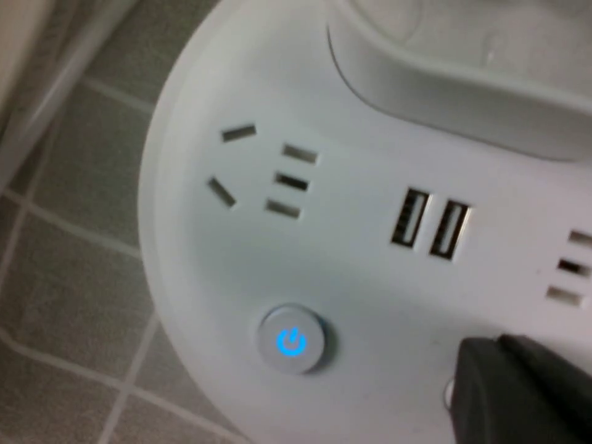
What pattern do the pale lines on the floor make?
a tile grid
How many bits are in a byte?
eight
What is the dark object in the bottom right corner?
probably a gripper finger
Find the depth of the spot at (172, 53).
149 mm.
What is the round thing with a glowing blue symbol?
a power button
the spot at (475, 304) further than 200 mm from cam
No.
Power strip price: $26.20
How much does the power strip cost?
$26.20
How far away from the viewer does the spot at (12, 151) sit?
143 mm.
